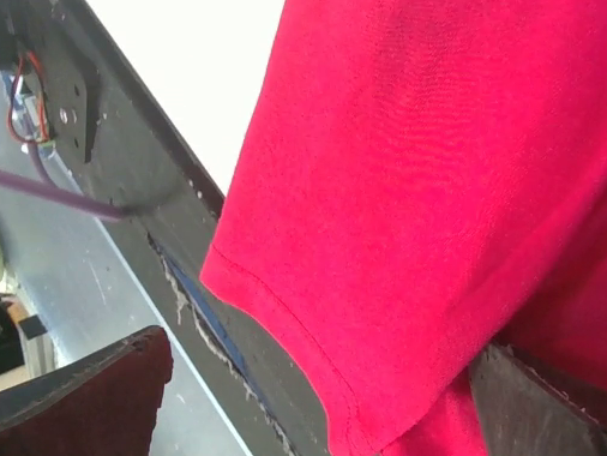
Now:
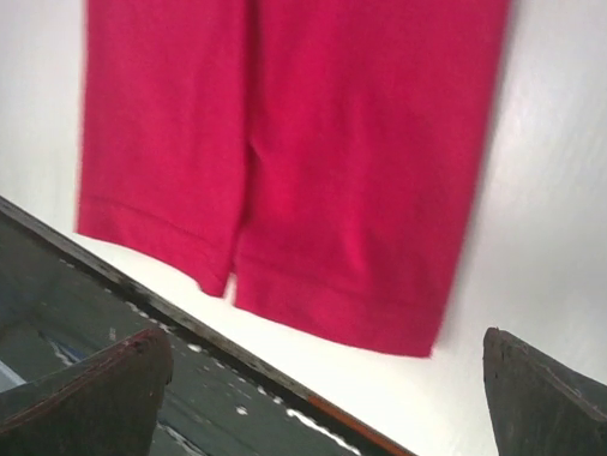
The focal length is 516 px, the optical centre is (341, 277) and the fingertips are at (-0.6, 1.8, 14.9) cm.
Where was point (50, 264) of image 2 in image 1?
[173, 173]
